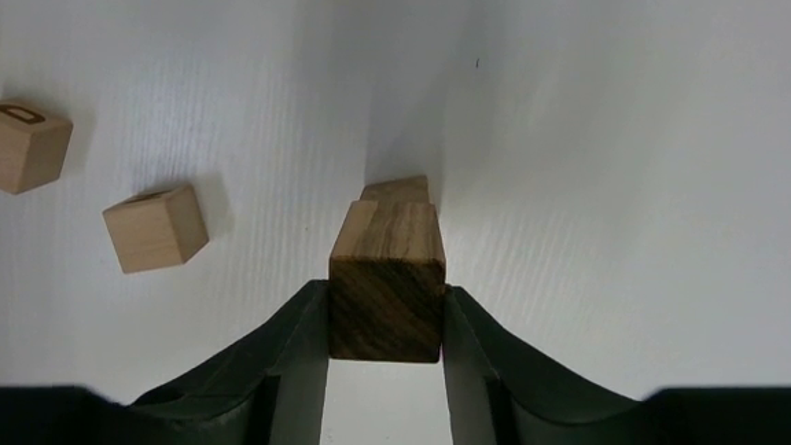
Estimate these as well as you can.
**Would sliding the tan wood block at (x=11, y=144) leftward in the image start closing the horizontal gap to the cube at (x=386, y=258)?**
No

**Wiping the photo from its left edge toward its right edge, which gets reached sooner, the cube at (x=386, y=258) or the tan wood block at (x=11, y=144)?**
The tan wood block

**With a depth crop keeping only points closer than some threshold, which of the tan wood block at (x=11, y=144) or the cube at (x=386, y=258) could be kept while the other is removed?**
The cube

**If the tan wood block at (x=11, y=144) and the cube at (x=386, y=258) were towed in a line straight toward the camera, would the tan wood block at (x=11, y=144) be in front?**
No

**Scanning this photo from top to bottom, which do you reach first, the tan wood block at (x=11, y=144) or the cube at (x=386, y=258)?**
The tan wood block

